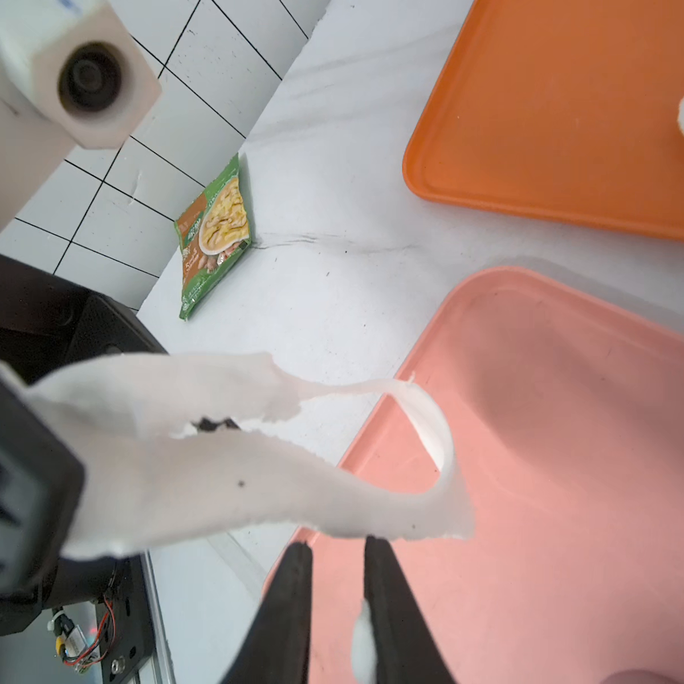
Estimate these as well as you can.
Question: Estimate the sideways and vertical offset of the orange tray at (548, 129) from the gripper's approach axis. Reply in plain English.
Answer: The gripper should go 128 millimeters to the right and 93 millimeters up.

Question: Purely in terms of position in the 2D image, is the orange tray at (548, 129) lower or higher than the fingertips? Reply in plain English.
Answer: The orange tray at (548, 129) is higher in the 2D image.

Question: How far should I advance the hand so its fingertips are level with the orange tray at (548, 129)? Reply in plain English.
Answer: Approx. 209 millimeters.

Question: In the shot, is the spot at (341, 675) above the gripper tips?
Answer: No.

